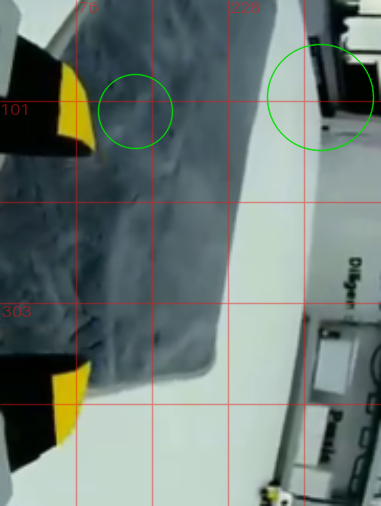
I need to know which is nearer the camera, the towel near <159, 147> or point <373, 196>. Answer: towel near <159, 147>
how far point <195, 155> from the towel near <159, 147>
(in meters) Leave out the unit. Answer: 0.068
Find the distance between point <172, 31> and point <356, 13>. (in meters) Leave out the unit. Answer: 2.804
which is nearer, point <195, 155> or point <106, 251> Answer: point <106, 251>
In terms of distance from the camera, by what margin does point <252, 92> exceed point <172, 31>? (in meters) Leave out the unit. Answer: 0.213
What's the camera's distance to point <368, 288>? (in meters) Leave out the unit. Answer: 2.521
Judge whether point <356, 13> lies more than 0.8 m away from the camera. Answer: yes
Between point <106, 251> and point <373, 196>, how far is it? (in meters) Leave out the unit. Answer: 2.913
